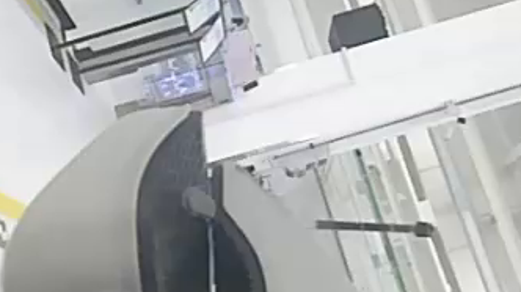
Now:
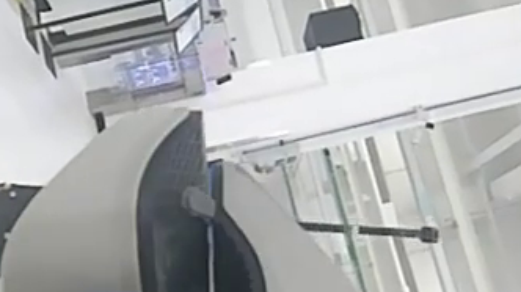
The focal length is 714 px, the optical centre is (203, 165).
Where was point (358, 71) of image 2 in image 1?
[385, 69]
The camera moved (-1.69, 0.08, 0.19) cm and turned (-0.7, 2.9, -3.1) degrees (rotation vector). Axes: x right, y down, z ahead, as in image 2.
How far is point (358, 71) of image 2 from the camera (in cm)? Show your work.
Same point in image 1: (385, 69)
Lens distortion: small
Without the rotation = (385, 69) rotated by (0.7, -2.9, 3.1) degrees = (352, 70)
Parallax in x = 352 - 358 = -6 px, too small to triangulate
Depth ≈ 310.8 cm
